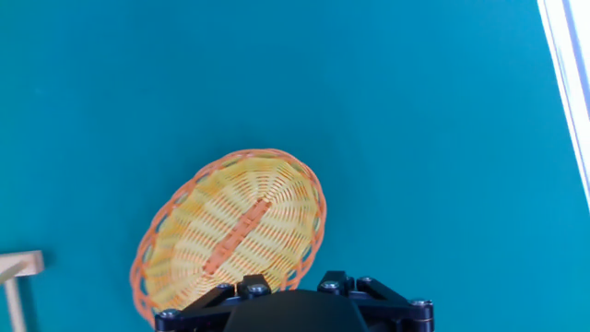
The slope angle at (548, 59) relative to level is 0 deg.
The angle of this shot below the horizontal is 85 deg.
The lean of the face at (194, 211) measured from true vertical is 81 deg.
